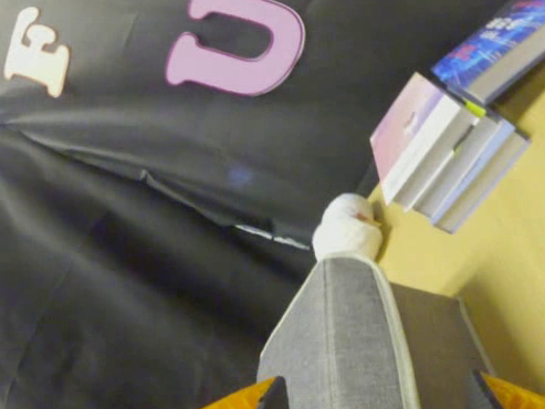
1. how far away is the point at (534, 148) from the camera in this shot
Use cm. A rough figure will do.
33 cm
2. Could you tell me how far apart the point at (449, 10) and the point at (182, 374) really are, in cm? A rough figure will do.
102 cm
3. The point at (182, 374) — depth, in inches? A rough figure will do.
25 in
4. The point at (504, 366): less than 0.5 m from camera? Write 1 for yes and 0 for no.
1
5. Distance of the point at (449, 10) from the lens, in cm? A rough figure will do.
62 cm
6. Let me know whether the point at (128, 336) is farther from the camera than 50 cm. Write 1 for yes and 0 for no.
1
